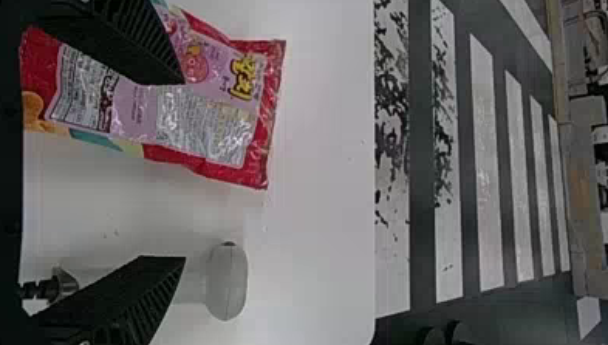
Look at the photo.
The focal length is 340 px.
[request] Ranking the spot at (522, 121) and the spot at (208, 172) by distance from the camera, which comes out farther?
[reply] spot at (522, 121)
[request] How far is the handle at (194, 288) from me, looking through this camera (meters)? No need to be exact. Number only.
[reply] 0.3
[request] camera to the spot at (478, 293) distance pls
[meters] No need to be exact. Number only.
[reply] 2.6
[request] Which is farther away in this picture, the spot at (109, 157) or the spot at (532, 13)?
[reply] spot at (532, 13)
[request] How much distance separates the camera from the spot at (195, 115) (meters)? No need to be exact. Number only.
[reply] 0.3
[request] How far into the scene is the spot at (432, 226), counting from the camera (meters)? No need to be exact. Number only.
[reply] 2.2
